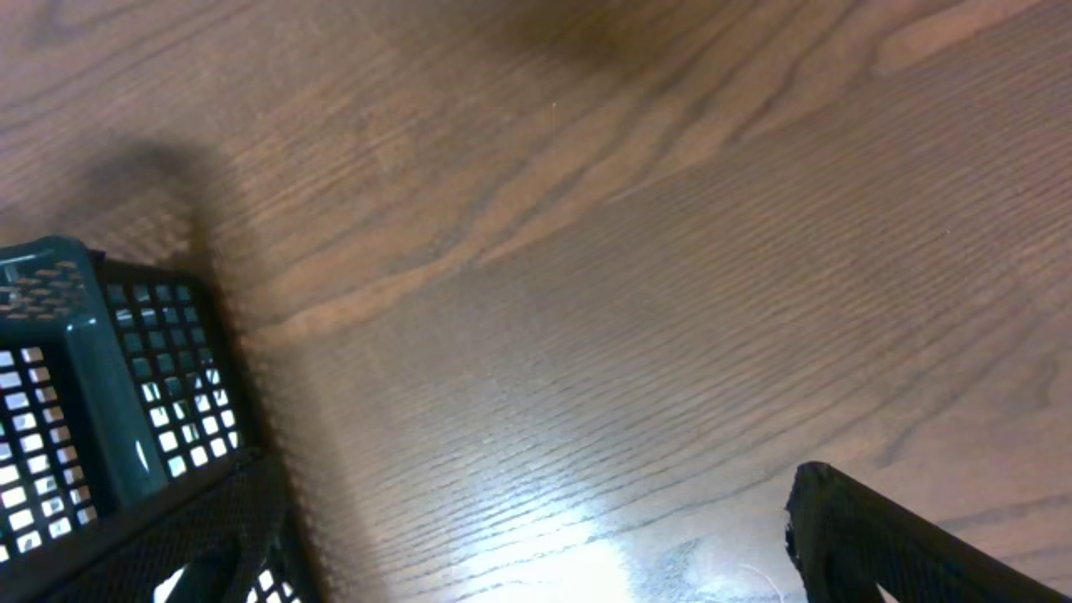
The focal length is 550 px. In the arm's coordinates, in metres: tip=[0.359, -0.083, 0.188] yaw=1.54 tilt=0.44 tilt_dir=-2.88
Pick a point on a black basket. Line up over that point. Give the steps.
Black basket: pixel (101, 402)
Spot straight below the gripper: (581, 360)
Offset right in the image ≈ -0.283 m
Offset up in the image ≈ -0.030 m
Image right, in the arm's axes = (cos(yaw), sin(yaw)) = (cos(1.54), sin(1.54)) = (0.031, 1.000)
Image up, in the arm's axes = (-sin(yaw), cos(yaw)) = (-1.000, 0.031)
Move = offset right · image right + offset up · image up = -0.283 · (0.031, 1.000) + (-0.030) · (-1.000, 0.031) = (0.021, -0.284) m
Target = tip + move = (0.359, -0.083) + (0.021, -0.284) = (0.380, -0.367) m
Distance to move = √(0.021² + (-0.284)²) = 0.285 m
Lined up before the move (within 0.02 m)? 0.285 ≥ 0.02, so no
